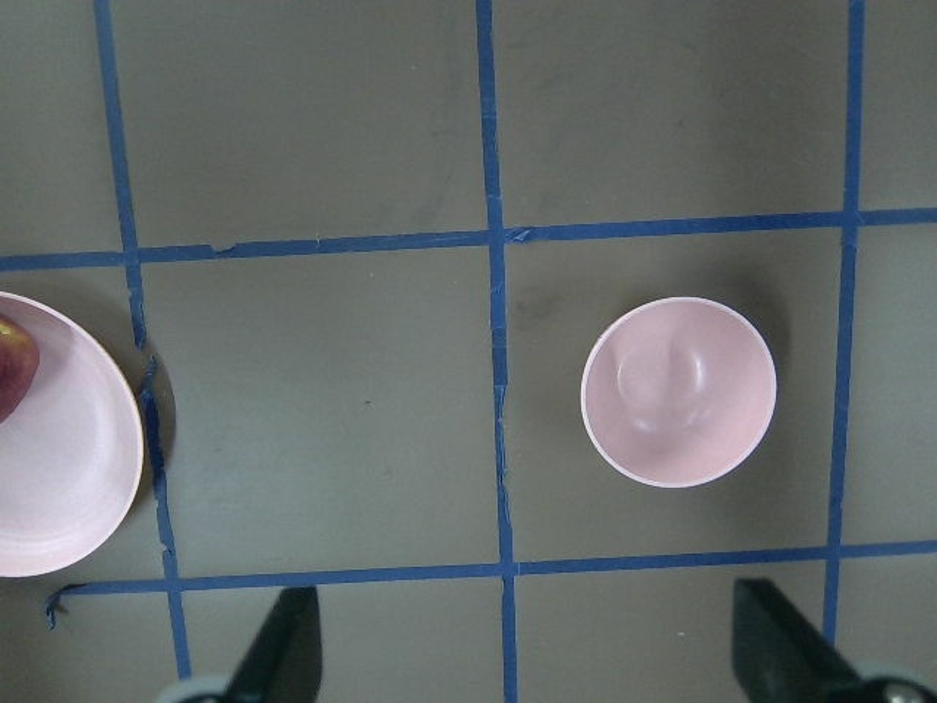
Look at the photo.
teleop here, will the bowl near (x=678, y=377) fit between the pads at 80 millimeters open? Nope
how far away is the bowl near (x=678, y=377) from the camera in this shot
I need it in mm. 459 millimeters
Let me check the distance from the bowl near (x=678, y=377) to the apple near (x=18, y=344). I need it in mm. 422 millimeters
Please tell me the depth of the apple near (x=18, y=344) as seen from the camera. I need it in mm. 418 millimeters
